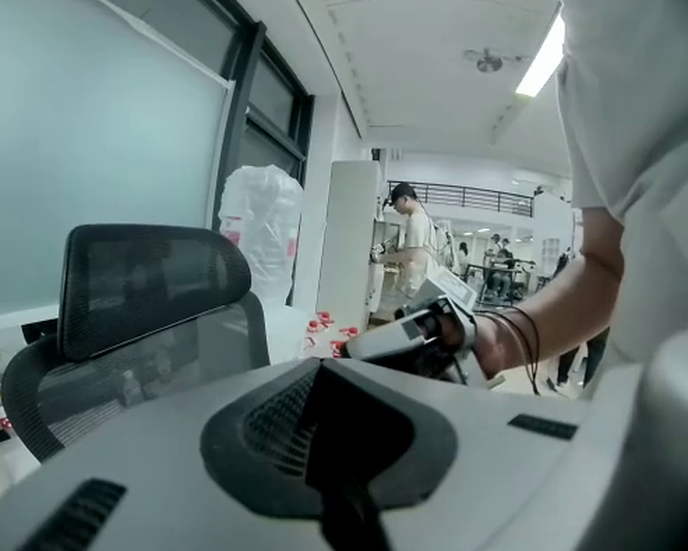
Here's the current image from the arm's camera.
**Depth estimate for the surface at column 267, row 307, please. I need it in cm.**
60.8 cm

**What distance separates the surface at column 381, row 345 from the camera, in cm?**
19.7 cm

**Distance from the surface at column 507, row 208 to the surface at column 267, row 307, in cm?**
807.3 cm

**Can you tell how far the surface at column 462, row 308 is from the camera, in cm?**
23.2 cm

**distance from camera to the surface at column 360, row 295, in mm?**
1806 mm

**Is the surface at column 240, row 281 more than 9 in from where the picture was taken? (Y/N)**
Y

